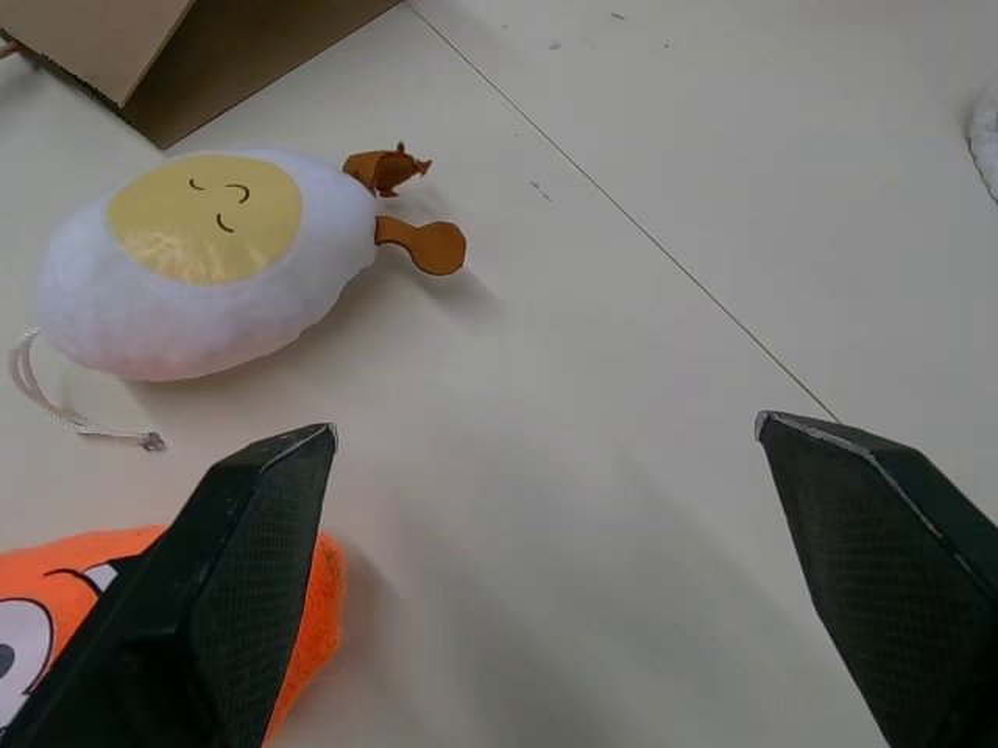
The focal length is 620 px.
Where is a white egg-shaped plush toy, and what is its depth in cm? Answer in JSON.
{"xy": [189, 273], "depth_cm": 16.6}
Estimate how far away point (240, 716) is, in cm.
6.5
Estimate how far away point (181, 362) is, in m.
0.170
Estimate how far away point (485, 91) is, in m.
0.280
